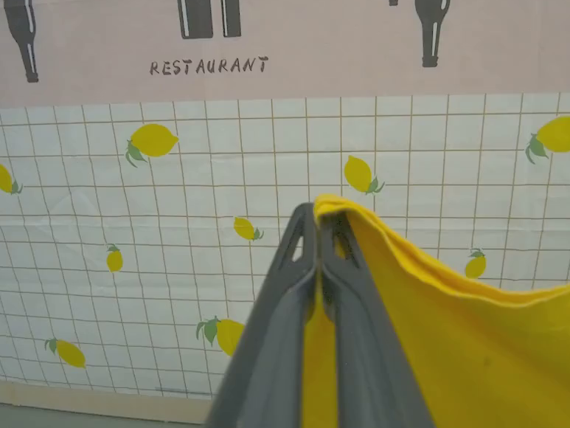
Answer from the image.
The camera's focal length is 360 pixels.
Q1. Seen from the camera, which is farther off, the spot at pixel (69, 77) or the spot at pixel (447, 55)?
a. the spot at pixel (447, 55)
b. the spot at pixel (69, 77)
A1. b

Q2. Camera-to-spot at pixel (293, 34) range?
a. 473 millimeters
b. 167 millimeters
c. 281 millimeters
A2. a

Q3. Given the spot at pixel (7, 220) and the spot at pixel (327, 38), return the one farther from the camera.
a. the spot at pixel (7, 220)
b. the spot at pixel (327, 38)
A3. a

